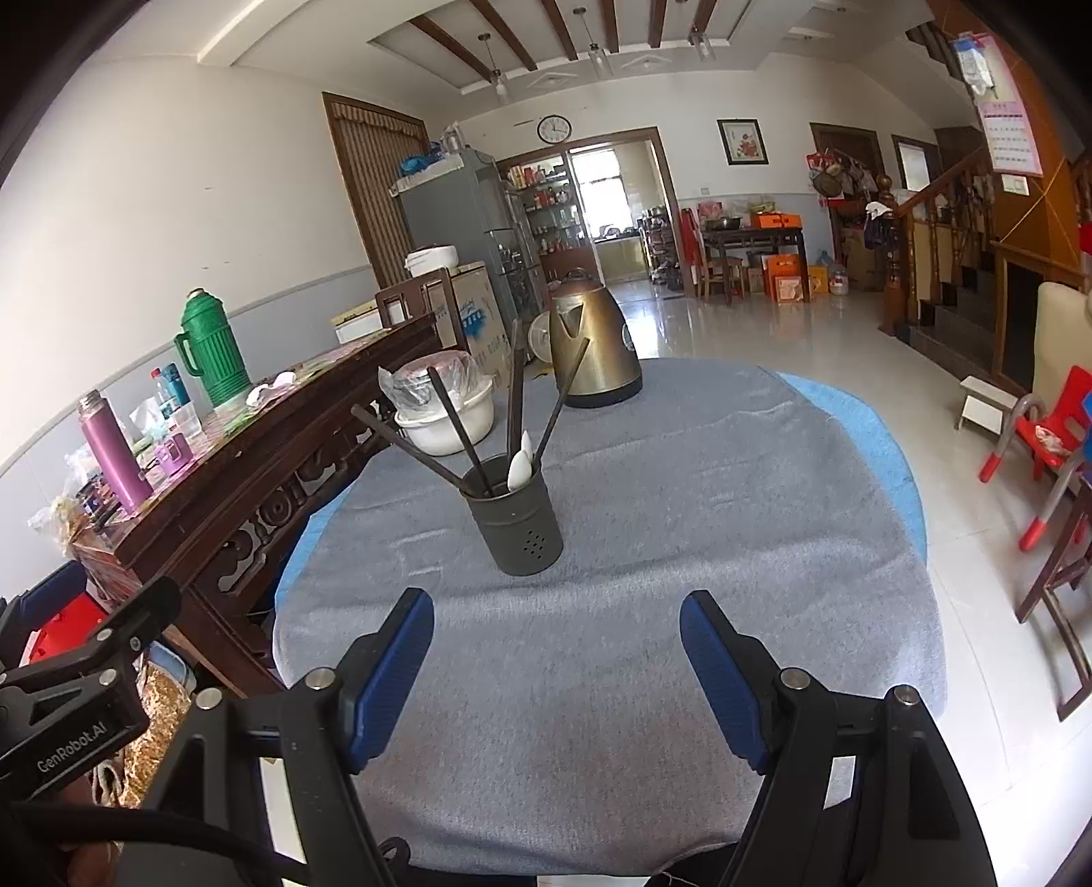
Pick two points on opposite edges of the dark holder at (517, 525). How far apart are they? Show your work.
Real span: about 11.7 cm
Edges: (492, 457), (536, 573)
Span in pixels = sqrt((536 - 492)^2 + (573 - 457)^2) = 124 px
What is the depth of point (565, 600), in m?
0.343
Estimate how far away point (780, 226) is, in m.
2.719
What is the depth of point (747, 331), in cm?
253.6
